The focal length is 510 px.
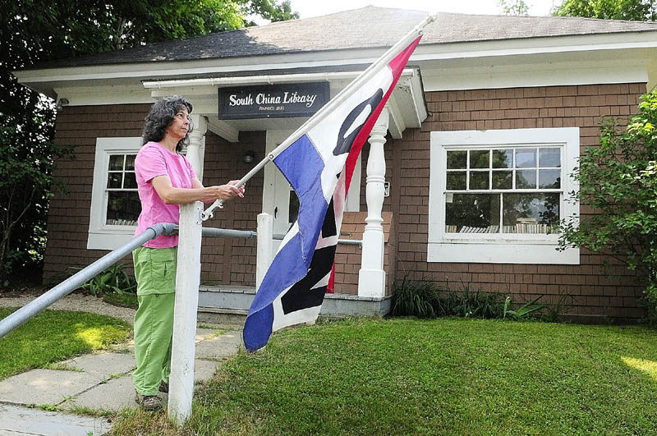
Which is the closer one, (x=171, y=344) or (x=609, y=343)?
(x=171, y=344)

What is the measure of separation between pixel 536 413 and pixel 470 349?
3.95ft

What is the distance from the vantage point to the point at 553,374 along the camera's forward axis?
332 centimetres

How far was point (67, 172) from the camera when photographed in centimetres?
849

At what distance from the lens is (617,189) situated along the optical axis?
18.4ft

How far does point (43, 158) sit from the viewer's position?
7688 mm

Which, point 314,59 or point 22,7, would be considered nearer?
point 314,59

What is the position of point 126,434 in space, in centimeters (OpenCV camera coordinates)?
(-85, 91, 215)

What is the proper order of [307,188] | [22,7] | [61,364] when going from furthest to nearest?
[22,7], [61,364], [307,188]

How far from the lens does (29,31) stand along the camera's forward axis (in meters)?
9.52

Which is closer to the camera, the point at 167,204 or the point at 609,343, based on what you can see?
the point at 167,204

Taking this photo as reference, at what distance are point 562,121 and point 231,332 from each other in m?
5.08

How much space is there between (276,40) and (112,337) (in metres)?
5.84

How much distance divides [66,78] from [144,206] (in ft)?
23.0

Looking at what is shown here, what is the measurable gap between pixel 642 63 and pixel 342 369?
5.90 meters

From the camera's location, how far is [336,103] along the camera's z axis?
2.39 meters

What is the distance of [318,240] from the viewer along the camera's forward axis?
2350 mm

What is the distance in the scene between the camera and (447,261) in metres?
6.98

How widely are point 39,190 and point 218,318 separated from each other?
13.3ft

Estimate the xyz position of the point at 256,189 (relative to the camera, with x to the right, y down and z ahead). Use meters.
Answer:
(-1.10, -0.44, 7.83)

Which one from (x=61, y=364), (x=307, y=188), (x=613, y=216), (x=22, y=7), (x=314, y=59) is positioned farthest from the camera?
(x=22, y=7)

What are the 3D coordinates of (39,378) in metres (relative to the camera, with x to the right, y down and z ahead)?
(-1.70, 0.94, 2.99)

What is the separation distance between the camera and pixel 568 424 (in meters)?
2.60
